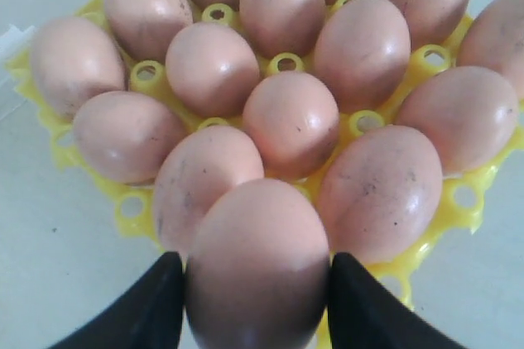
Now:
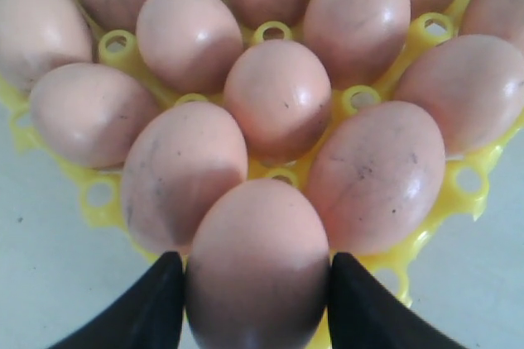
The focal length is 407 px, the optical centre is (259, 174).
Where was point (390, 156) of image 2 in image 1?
[391, 175]
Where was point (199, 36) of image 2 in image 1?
[222, 68]
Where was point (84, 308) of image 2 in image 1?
hidden
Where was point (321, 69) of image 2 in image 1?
[330, 97]
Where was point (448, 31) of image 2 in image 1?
[446, 61]
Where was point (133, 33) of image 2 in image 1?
[162, 64]
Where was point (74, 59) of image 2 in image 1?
[111, 87]
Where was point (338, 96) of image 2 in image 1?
[345, 120]
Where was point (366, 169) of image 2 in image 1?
[370, 186]
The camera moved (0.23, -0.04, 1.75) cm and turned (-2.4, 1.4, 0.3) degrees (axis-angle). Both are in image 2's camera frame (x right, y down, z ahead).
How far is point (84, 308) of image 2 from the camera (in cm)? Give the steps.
Same point in image 1: hidden, so can't triangulate
Depth ≈ 19.1 cm
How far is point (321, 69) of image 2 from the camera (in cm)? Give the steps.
Same point in image 1: (330, 97)
Lens distortion: small
With the camera's turn undone = (330, 97) rotated by (2.4, -1.4, -0.3) degrees = (320, 79)
Disparity in y = 79 − 69 = 10 px
Pixels from centre = 79 − 174 = -95 px
Depth = (focal length × move down − pixels from centre × move ahead) / disparity = (407 × (-0.04) − (-95) × 1.75) / 10 = (-16.28 − (-166.25)) / 10 = 149.97 / 10 = 15.0 cm
